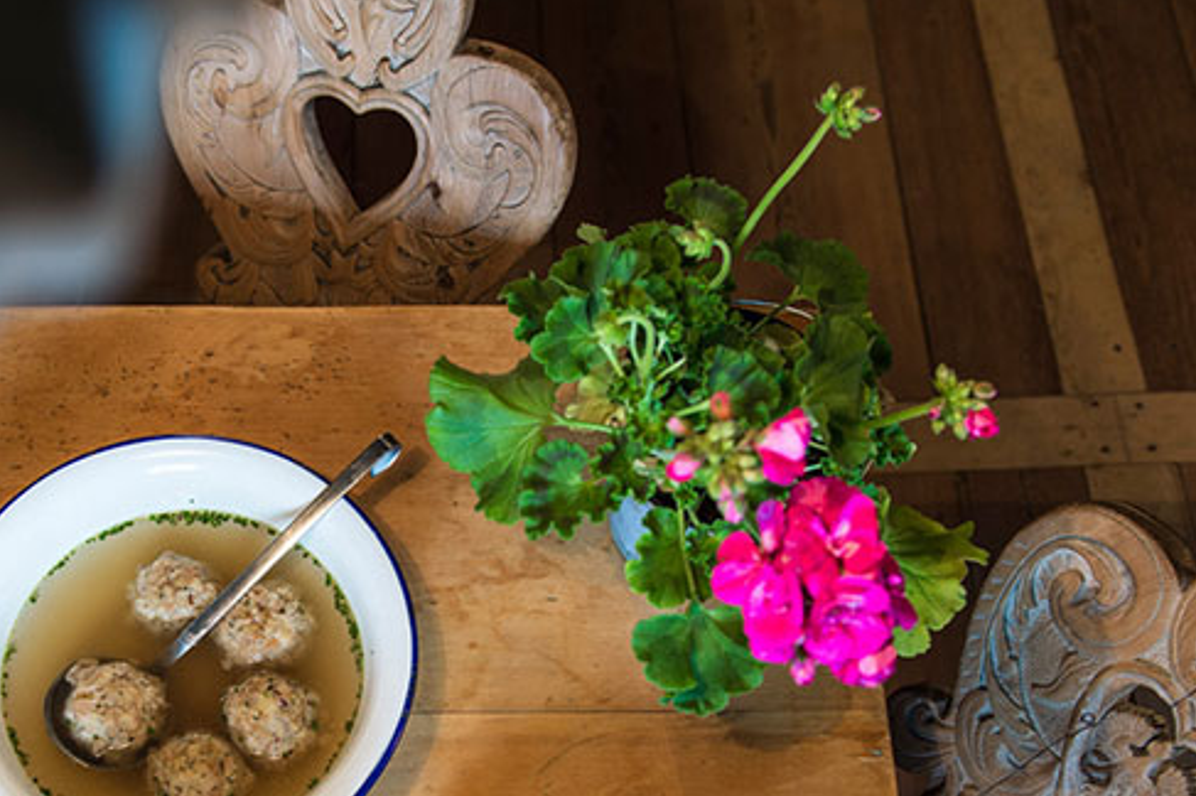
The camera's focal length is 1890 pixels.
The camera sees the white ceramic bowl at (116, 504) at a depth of 106.9 cm.
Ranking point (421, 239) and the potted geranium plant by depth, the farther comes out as point (421, 239).
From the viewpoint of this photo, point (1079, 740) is 103.0 cm away.
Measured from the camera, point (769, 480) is 82.3 cm away.
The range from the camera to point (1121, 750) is 100.0 cm.
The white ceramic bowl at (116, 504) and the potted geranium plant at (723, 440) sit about 38.4 cm from each other.
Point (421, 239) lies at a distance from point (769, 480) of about 48.2 cm.
